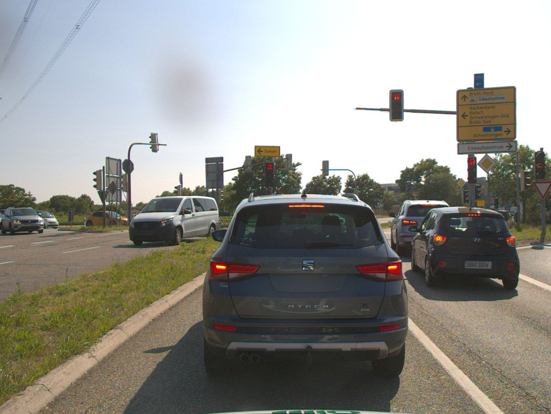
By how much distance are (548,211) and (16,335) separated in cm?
7021

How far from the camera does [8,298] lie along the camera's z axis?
783 centimetres

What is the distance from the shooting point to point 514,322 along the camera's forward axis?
286 inches

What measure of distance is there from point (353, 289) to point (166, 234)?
17.5m

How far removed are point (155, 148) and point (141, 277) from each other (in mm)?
31674

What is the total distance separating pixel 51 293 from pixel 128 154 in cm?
2978

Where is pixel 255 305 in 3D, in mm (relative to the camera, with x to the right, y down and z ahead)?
(-159, 731, 4326)

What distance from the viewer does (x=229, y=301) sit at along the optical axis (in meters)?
4.34

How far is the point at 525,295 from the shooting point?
9.60 m

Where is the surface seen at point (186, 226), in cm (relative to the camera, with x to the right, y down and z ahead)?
(-352, 75, 2215)

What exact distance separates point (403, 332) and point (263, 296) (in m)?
1.12

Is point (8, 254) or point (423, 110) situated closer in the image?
point (8, 254)

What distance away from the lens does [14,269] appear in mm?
13048

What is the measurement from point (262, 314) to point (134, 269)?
24.2 feet

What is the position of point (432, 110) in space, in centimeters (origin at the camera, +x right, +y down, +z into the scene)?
(718, -422, 2532)

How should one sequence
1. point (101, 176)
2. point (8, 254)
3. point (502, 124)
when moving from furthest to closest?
point (101, 176) > point (502, 124) > point (8, 254)

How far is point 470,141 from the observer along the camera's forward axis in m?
24.8

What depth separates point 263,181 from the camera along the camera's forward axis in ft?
221

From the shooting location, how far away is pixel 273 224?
4.49 meters

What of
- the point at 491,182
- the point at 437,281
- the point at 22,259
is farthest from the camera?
the point at 491,182

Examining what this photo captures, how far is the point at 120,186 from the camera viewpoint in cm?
3617

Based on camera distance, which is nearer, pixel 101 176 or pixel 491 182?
pixel 101 176

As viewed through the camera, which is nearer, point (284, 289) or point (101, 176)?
point (284, 289)
